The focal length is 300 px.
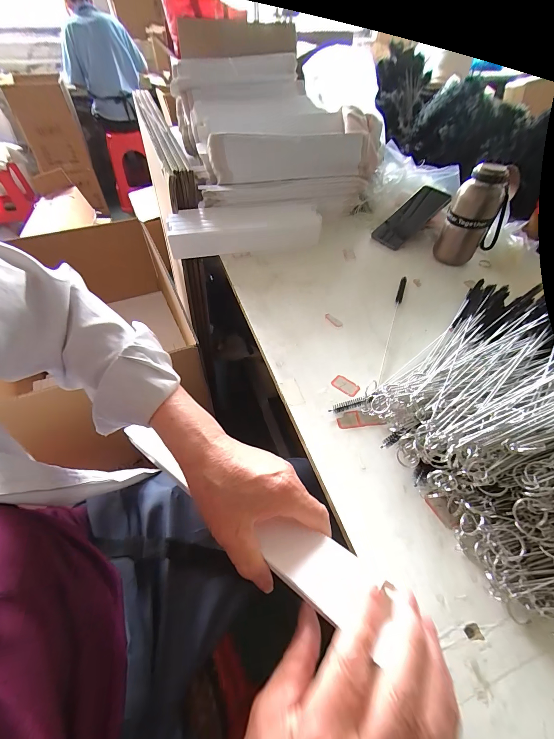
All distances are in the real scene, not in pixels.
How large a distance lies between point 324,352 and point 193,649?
391mm

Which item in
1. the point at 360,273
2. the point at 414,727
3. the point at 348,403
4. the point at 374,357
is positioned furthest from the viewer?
the point at 360,273

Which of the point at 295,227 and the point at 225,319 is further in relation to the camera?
the point at 225,319

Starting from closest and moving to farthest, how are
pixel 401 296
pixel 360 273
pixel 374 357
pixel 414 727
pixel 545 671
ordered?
pixel 414 727 < pixel 545 671 < pixel 374 357 < pixel 401 296 < pixel 360 273

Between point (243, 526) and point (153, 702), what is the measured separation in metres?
0.22

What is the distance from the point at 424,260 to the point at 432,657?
604 mm

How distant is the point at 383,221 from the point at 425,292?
0.710ft

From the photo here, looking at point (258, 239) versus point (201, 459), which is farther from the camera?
point (258, 239)

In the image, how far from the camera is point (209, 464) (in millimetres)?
248

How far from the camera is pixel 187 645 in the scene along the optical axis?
0.33m

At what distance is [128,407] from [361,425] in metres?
0.26

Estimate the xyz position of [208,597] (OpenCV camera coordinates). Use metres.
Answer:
(-0.083, 0.277, 0.365)

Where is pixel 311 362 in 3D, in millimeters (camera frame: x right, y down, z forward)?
(50, -10, 437)

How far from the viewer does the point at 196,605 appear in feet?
1.16

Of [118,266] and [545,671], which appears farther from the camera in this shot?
[118,266]

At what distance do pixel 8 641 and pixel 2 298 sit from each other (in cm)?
23.0

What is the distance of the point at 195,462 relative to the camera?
0.816 feet

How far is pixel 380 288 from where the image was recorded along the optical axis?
21.53 inches

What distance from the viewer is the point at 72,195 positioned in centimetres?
179.9

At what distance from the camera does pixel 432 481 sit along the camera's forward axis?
0.982 ft

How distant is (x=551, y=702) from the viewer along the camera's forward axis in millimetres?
221

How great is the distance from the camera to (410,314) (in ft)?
1.64

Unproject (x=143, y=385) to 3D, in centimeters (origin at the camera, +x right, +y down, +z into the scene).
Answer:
(-11.9, 1.4, 26.8)
